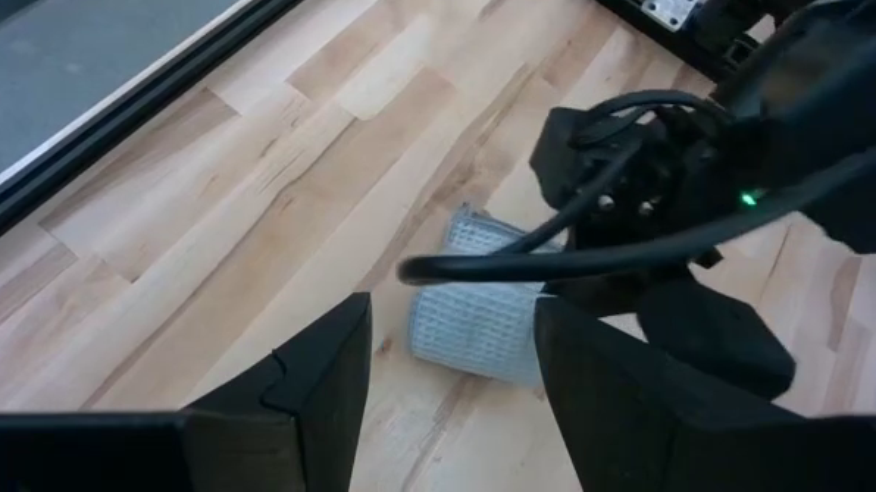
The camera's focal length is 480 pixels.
[request] If the gripper were to line up with the waffle-textured towel at column 474, row 323, would it shift left or right?
[reply] Right, judging by the image.
[request] How far forward until the jaws are level with the waffle-textured towel at column 474, row 323?
[reply] Looks like 200 mm.
